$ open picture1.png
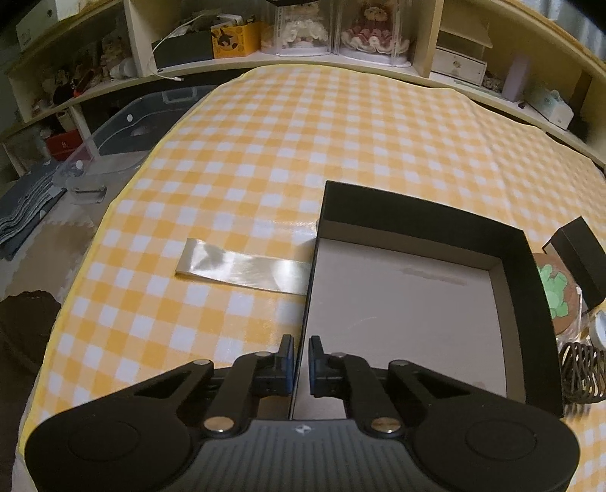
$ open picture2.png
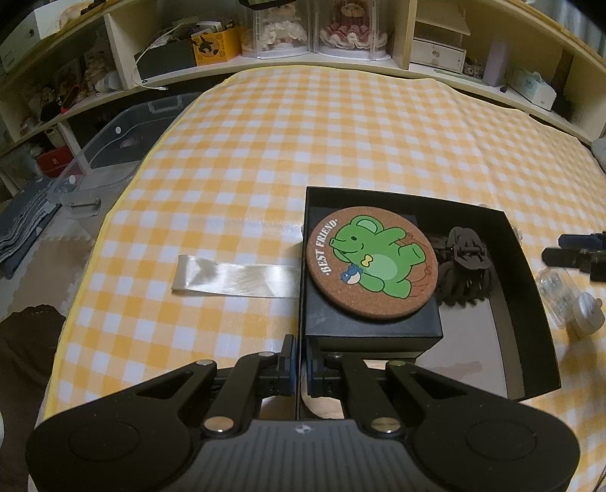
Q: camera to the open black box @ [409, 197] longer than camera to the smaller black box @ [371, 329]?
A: Yes.
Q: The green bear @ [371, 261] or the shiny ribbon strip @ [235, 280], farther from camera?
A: shiny ribbon strip
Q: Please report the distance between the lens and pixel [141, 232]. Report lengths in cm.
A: 26.5
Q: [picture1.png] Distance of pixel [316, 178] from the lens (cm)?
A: 30.1
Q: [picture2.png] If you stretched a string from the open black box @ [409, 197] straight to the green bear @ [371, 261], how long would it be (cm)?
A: 7.6
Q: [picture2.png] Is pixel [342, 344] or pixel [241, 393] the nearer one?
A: pixel [241, 393]
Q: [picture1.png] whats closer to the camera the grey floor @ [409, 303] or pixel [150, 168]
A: grey floor @ [409, 303]
